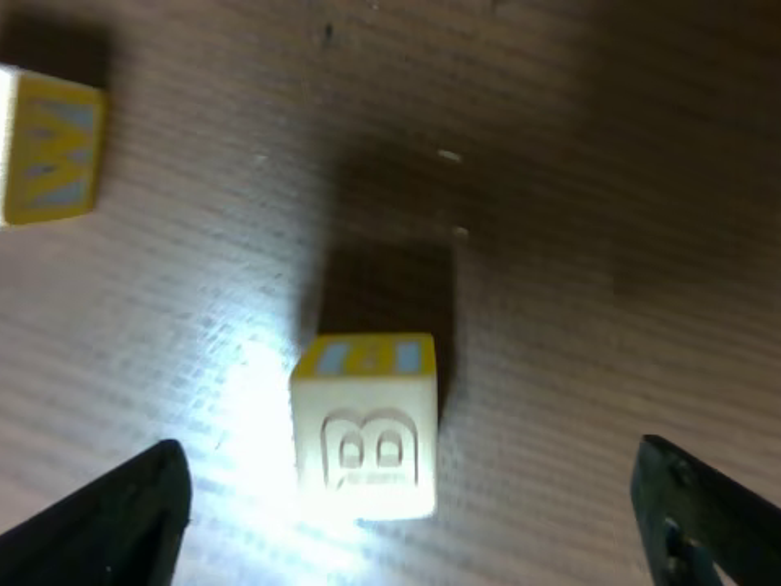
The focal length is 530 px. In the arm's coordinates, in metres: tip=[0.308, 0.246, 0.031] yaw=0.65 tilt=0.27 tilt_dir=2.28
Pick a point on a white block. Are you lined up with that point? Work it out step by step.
White block: pixel (363, 384)
Where the gripper would land: (400, 456)
Offset right in the picture ~ -0.008 m
Offset up in the picture ~ 0.015 m
Picture right, in the arm's axes = (cos(yaw), sin(yaw)) = (cos(0.65), sin(0.65)) = (0.796, 0.605)
Picture up, in the arm's axes = (-sin(yaw), cos(yaw)) = (-0.605, 0.796)
Move = offset right * picture right + offset up * picture up = -0.008 * (0.796, 0.605) + 0.015 * (-0.605, 0.796) = (-0.015, 0.007) m
Goal = tip + move = (0.308, 0.246) + (-0.015, 0.007) = (0.293, 0.253) m
Distance to move = sqrt((-0.015)**2 + 0.007**2) = 0.017 m
Lined up (within 0.02 m)? 0.017 < 0.02, so yes
